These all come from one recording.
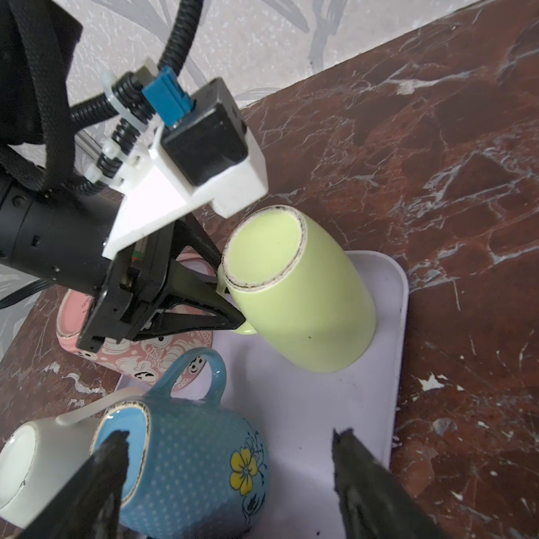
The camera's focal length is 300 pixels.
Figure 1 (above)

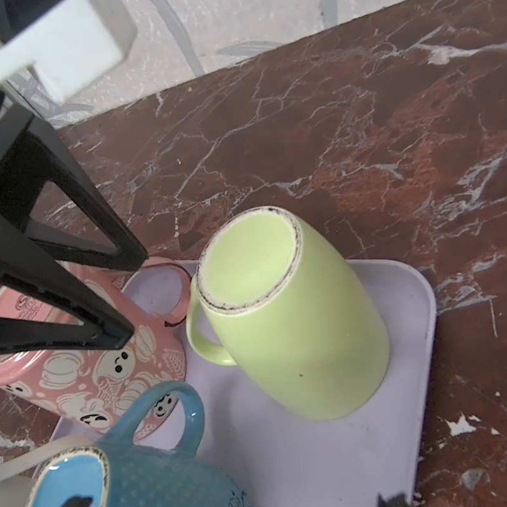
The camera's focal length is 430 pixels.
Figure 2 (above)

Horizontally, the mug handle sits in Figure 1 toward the left.
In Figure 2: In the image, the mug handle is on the left.
